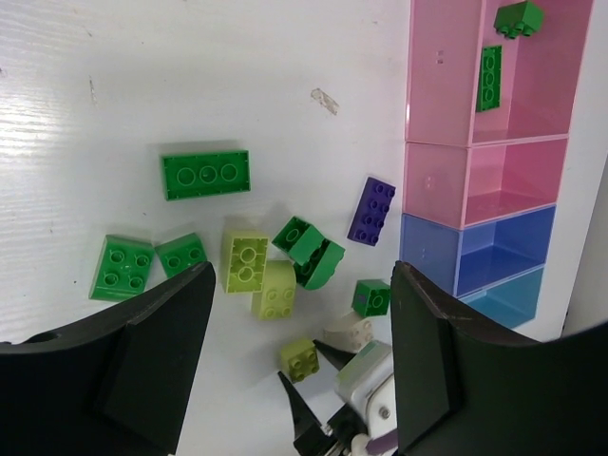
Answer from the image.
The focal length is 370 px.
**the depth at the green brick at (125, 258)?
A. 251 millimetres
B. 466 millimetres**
A

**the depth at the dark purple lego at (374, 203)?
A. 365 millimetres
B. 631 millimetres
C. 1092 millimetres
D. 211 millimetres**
A

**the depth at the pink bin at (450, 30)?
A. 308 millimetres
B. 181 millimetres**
A

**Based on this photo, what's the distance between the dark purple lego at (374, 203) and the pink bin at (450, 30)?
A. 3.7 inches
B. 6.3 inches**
B

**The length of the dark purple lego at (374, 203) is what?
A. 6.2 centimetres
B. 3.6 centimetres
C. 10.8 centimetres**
A

